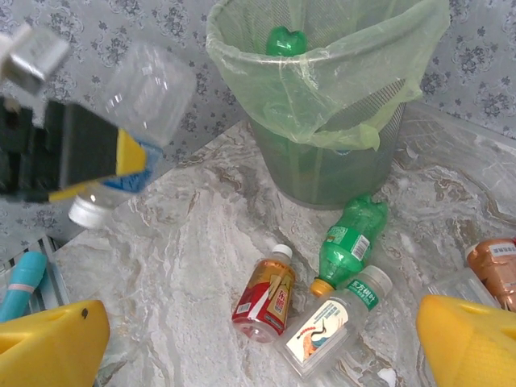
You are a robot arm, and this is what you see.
From the camera's view, which of the two is not the leftmost: the green bottle at <347, 247> or the copper-brown bottle at <492, 258>?
Answer:
the copper-brown bottle
From the camera's view, a person staring at the green bottle at <347, 247> hears 'look at the copper-brown bottle at <492, 258>'. Which way do they turn, left or right?
Answer:
right
